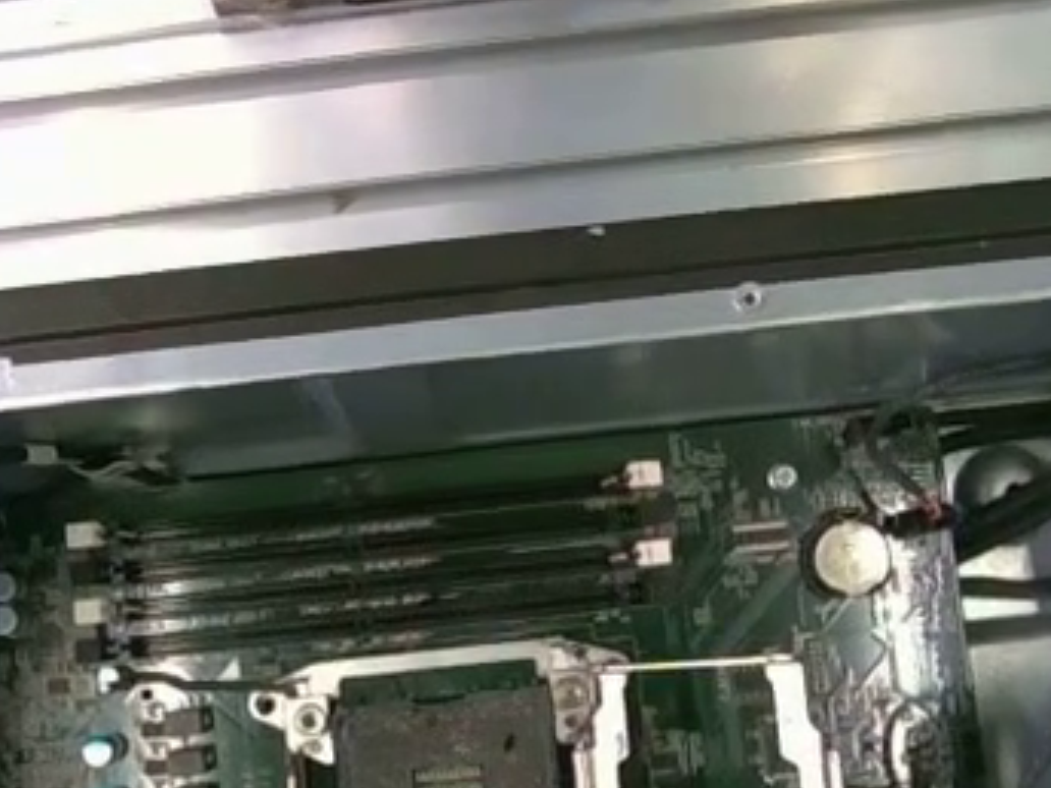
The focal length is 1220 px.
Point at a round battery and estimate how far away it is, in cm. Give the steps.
Location: (853, 551)
Edges: (808, 557), (893, 557)
Apparent size = 893 - 808 = 85 px
True size: about 2.3 cm
Distance = focal length * true size / apparent size = 1220 * 2.3 / 85 = 33.0 cm
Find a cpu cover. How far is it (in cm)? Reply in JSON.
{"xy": [713, 777], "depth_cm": 32.4}
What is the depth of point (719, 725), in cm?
32.5
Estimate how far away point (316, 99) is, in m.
0.366
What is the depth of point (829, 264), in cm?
18.3
